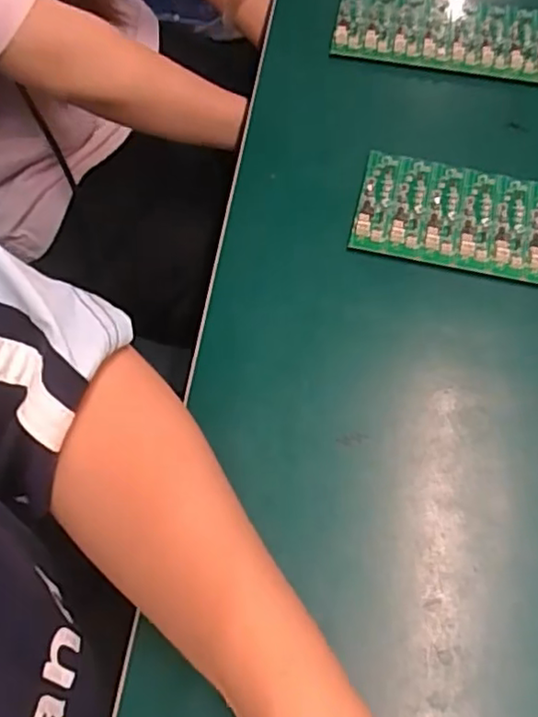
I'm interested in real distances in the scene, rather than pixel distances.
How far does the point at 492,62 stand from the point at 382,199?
0.164 m

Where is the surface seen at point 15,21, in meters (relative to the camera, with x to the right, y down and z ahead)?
(-0.162, -0.219, 0.443)

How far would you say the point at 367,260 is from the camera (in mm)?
375

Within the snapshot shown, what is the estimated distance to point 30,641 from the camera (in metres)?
0.238

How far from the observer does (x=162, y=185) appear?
64.8 cm

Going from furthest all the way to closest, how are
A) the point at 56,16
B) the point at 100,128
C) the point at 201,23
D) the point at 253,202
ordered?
1. the point at 201,23
2. the point at 100,128
3. the point at 56,16
4. the point at 253,202

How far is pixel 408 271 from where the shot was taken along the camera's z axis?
0.368 metres

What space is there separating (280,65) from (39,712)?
43.5cm

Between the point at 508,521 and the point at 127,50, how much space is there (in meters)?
0.425

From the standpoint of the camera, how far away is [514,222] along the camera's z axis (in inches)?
14.87

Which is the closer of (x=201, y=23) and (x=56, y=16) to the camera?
(x=56, y=16)

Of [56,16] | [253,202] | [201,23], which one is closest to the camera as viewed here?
[253,202]

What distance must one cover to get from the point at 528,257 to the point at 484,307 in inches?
1.82

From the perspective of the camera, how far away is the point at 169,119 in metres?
0.514

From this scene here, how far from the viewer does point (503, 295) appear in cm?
35.6

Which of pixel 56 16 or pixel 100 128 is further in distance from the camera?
pixel 100 128

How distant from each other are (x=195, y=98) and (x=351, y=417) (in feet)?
1.036

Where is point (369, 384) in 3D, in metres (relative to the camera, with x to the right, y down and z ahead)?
(0.058, 0.016, 0.337)

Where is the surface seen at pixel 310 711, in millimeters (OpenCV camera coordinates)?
(14, 117, 193)

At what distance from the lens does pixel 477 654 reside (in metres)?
0.264

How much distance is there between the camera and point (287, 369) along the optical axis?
13.59 inches

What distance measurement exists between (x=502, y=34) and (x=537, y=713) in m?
0.467
